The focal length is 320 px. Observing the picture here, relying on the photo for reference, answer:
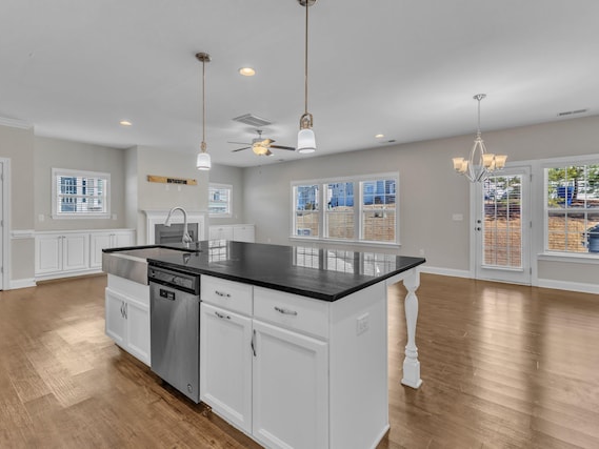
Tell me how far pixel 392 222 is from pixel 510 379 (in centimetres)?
482

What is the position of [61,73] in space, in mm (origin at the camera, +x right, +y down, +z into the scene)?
(-2500, -1592, 3292)

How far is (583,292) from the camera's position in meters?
4.86

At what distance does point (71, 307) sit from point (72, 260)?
2.38 meters

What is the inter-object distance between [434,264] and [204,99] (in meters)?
5.15

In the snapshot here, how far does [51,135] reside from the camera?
19.2 feet

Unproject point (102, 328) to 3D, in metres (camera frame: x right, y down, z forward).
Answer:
(-2.10, 1.11, 3.34)

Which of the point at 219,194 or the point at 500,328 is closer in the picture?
the point at 500,328

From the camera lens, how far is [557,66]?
3.21 metres

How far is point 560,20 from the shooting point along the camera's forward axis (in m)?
2.45

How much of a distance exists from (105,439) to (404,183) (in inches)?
249

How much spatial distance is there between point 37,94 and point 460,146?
6598mm

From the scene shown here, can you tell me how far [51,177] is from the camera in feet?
20.0

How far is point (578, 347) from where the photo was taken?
2.90 m

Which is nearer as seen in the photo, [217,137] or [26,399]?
[26,399]

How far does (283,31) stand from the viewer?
2575mm

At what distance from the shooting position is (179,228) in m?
7.48

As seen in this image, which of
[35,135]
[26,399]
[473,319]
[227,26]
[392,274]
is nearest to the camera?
[392,274]

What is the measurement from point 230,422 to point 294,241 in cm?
698

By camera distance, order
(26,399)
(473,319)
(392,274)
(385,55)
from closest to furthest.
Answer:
(392,274) < (26,399) < (385,55) < (473,319)

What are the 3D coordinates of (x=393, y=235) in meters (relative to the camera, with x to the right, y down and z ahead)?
(2.06, 0.23, 6.98)

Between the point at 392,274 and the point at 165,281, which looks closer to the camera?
the point at 392,274

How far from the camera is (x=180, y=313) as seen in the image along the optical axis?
199 centimetres
